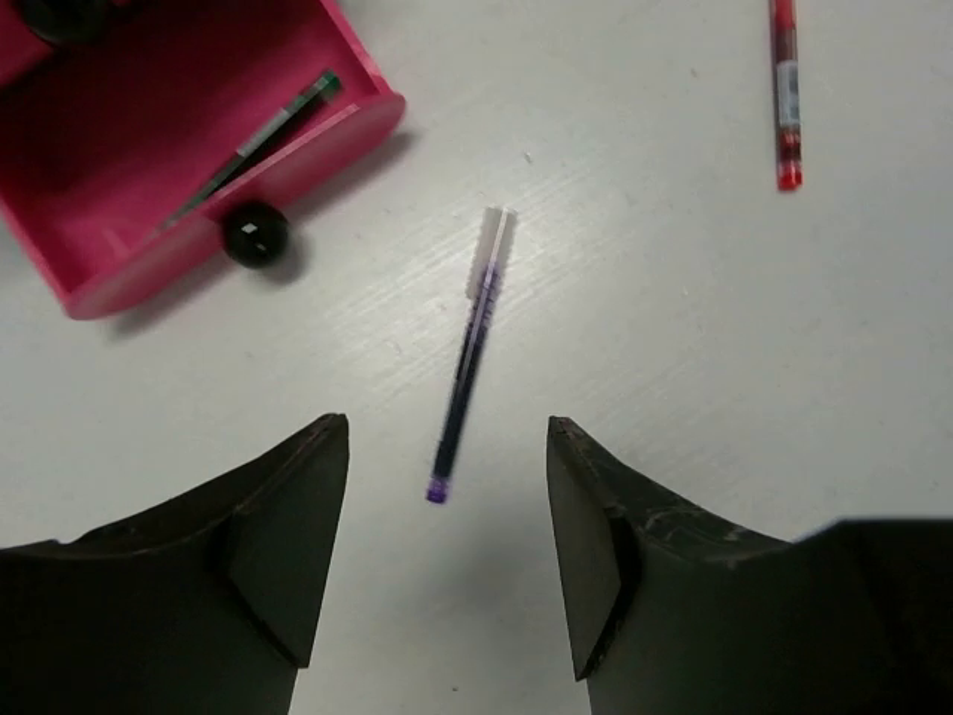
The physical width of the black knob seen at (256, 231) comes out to 1 inch.
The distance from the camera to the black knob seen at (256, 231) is 10 inches.
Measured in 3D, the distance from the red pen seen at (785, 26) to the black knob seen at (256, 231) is 10 inches.
